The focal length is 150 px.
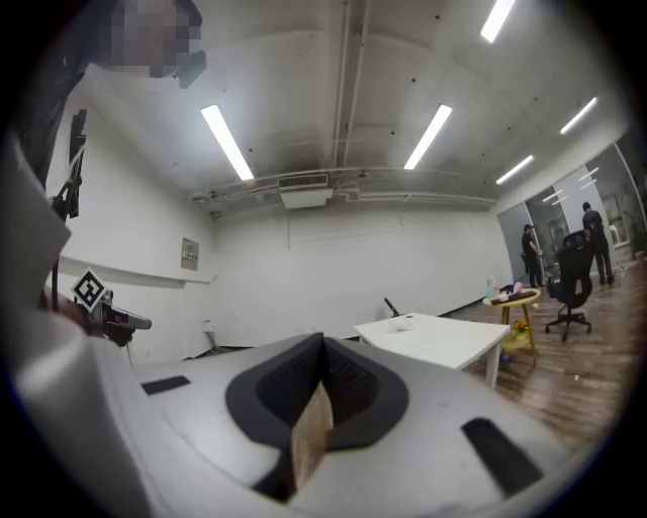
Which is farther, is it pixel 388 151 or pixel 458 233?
pixel 458 233

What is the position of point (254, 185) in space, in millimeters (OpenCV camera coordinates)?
(-1321, -1386, 2647)

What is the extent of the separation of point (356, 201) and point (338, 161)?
39.45 inches

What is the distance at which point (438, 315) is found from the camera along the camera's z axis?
2847mm

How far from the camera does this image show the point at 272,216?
10.683 feet

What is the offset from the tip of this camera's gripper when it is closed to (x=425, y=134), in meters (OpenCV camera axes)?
(1.357, -1.680, 1.347)

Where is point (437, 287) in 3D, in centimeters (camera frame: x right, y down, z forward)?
(262.2, 69.8, 298.1)

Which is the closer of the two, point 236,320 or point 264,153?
point 264,153

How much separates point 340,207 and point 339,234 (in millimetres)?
642

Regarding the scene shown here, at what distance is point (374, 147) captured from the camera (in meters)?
2.572

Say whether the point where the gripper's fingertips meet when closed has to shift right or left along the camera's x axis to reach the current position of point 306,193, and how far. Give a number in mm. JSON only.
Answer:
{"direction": "left", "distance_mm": 285}

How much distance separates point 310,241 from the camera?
3152 mm

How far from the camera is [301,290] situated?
9.624ft

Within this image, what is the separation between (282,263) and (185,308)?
2.023 metres

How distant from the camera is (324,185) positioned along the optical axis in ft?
8.575

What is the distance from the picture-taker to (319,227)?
3.227 metres

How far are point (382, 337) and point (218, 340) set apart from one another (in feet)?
11.110

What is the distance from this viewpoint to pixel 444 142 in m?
2.330

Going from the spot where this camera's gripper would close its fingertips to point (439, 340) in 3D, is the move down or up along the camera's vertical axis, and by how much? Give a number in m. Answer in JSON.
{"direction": "down", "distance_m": 0.372}

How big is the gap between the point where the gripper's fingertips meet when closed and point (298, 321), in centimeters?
298.4

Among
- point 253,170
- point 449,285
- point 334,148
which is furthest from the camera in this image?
point 449,285

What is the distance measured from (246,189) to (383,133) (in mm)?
2820

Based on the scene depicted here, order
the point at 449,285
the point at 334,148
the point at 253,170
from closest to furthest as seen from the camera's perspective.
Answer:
1. the point at 334,148
2. the point at 253,170
3. the point at 449,285

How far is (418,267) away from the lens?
121.15 inches

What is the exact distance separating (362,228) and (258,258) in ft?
7.618

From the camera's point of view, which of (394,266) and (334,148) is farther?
(394,266)

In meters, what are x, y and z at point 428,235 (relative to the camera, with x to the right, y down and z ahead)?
(2.557, -0.537, 3.255)
